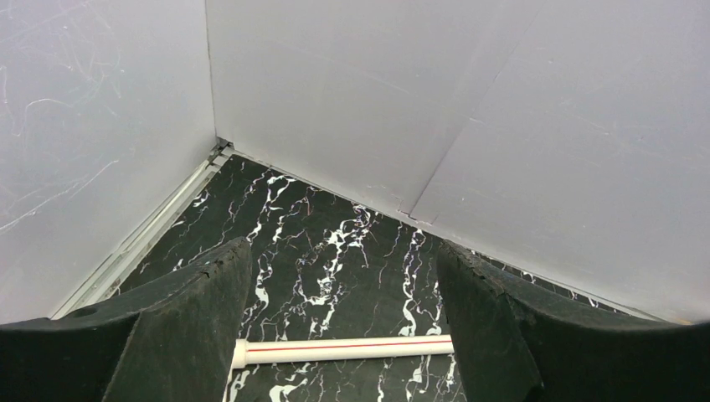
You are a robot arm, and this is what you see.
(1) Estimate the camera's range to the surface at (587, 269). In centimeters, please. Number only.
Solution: 63
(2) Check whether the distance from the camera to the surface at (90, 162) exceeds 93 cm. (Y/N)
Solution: N
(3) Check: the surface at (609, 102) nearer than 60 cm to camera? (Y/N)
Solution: Y
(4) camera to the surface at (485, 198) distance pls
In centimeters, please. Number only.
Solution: 59
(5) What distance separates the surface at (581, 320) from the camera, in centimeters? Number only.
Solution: 7
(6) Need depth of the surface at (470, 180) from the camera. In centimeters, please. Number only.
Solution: 58
